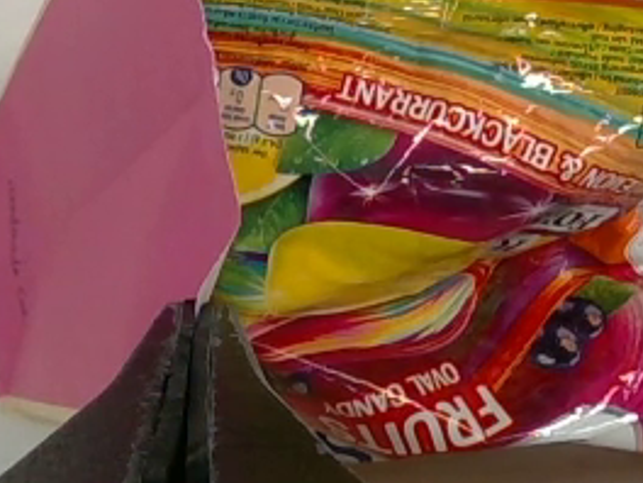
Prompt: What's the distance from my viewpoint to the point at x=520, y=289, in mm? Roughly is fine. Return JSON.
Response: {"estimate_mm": 192}

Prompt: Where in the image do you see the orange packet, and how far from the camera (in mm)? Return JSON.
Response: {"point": [483, 223], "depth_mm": 173}

